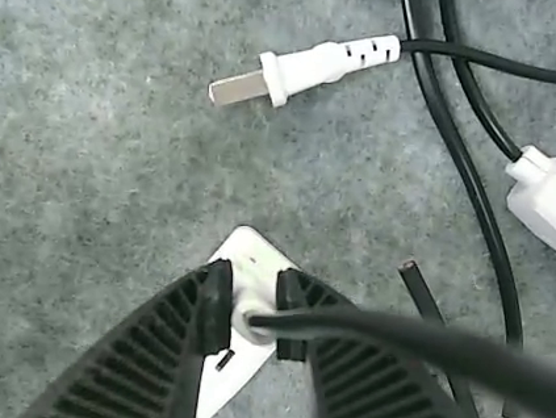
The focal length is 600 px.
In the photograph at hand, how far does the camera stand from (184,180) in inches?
7.66

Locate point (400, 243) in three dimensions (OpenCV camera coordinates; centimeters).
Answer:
(3.8, 1.1, 18.8)

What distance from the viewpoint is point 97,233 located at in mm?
192

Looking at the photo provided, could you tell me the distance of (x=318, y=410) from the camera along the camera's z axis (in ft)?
0.298

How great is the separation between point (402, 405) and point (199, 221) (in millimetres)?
116

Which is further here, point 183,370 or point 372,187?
point 372,187

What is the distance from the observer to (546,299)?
19.0 centimetres

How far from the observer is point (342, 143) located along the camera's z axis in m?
0.187

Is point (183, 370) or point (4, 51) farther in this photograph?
point (4, 51)

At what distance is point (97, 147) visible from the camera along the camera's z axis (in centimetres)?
19.2

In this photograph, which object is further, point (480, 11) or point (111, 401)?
point (480, 11)

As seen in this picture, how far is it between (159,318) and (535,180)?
0.114 metres

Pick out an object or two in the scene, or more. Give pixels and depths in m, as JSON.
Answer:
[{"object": "white connector", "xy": [250, 249], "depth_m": 0.188}, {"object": "loose two-prong plug", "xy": [309, 70], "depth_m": 0.167}]

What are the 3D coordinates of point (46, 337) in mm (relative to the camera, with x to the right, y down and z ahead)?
(-72, 40, 189)

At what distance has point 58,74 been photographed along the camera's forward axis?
191 mm

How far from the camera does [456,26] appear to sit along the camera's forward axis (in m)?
0.183

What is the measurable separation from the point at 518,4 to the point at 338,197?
8.3 centimetres
